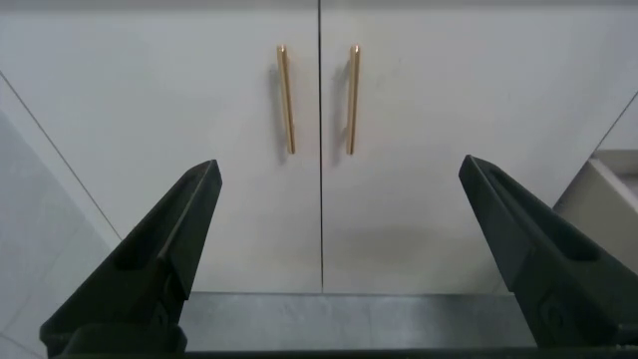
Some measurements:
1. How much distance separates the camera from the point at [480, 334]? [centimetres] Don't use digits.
Seventy-nine centimetres.
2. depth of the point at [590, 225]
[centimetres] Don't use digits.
Forty-seven centimetres.
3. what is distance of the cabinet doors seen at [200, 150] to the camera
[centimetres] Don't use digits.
Forty-three centimetres.
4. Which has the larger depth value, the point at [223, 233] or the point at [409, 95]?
The point at [223, 233].
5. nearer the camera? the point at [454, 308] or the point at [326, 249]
The point at [326, 249].
